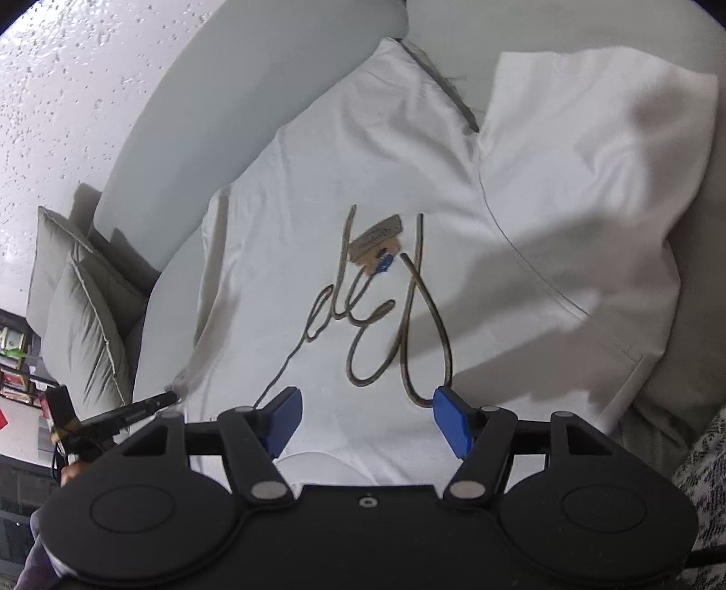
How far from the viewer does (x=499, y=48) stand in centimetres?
18.3

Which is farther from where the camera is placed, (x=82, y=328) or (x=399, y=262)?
(x=82, y=328)

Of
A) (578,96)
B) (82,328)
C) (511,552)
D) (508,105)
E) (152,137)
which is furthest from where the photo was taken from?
(82,328)

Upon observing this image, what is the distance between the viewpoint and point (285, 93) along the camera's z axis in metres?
0.413

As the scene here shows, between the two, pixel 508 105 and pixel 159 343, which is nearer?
pixel 508 105

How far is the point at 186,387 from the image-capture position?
0.380m

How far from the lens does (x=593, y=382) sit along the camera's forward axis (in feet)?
0.406

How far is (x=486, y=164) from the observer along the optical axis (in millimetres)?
198

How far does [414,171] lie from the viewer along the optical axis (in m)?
0.249

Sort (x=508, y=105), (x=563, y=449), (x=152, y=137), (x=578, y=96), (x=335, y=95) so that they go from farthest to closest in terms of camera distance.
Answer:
(x=152, y=137) > (x=335, y=95) > (x=508, y=105) > (x=578, y=96) > (x=563, y=449)

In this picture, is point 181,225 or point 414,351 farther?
point 181,225

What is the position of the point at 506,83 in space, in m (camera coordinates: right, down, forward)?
(0.093, -0.160, 0.179)

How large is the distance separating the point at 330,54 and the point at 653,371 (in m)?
0.504

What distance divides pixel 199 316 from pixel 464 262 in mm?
372

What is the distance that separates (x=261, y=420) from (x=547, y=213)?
169 mm

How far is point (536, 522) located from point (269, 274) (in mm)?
329

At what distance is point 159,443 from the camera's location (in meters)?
0.071

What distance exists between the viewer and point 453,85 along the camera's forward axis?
25.8cm

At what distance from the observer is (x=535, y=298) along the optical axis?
0.156m

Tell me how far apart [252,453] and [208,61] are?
571mm

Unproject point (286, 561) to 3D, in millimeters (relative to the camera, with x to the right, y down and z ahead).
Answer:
(-13, 37, 39)

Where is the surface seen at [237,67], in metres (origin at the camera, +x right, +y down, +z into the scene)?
(-0.206, -0.376, 0.379)

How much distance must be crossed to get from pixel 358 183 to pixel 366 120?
9.3 centimetres
